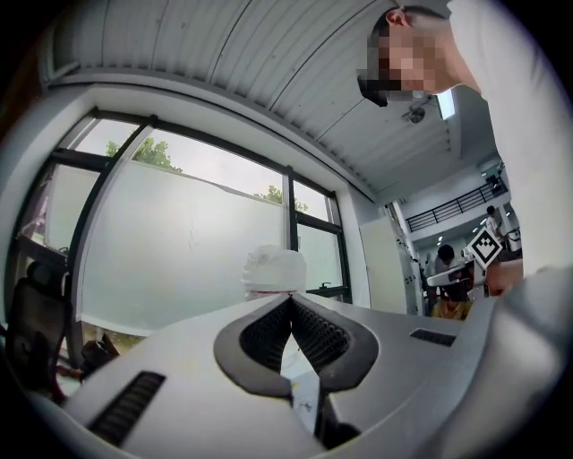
Point (196, 118) closer than the covered bottle at (272, 272)? Return a boolean. -> false
what depth is point (280, 212) at
I need it in meters. Leave out the unit. -> 1.42
Which one is deeper in the image, point (338, 159) or point (346, 120)? -> point (338, 159)
Estimate how far from the lens point (373, 203) is. I need it in meters. Leave out the unit. -> 2.62
depth from camera for point (377, 273)
I need it in meters. Leave out the unit. -> 1.35
What depth would a depth sensor at the camera report for point (313, 223), in meters? Leave out the unit. -> 1.58
